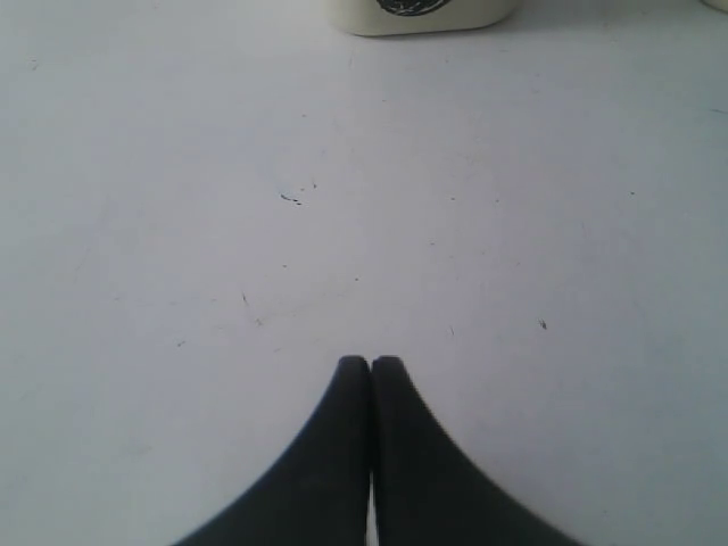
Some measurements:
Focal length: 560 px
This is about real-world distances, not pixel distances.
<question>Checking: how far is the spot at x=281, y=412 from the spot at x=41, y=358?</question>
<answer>118 mm</answer>
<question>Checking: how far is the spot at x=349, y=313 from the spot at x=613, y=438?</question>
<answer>125 mm</answer>
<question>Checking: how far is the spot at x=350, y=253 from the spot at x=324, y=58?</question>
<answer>184 mm</answer>
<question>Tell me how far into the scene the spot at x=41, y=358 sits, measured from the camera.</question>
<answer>263 mm</answer>
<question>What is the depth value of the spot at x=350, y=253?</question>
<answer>294 mm</answer>
